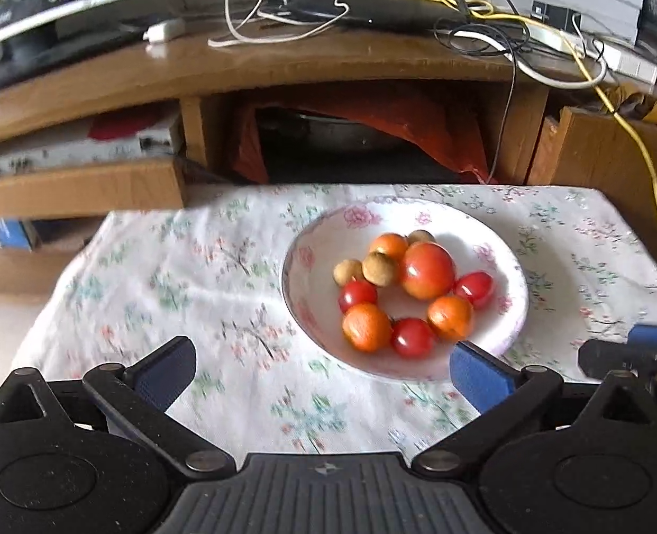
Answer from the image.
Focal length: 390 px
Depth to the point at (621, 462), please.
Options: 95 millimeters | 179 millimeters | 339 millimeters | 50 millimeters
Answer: 50 millimeters
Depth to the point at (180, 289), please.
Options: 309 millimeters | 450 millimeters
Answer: 309 millimeters
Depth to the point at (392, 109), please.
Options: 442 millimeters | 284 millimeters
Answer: 442 millimeters
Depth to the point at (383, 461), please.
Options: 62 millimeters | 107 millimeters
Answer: 62 millimeters
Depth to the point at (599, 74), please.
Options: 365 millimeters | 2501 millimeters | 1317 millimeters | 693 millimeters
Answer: 365 millimeters
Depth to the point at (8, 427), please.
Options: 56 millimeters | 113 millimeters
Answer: 56 millimeters
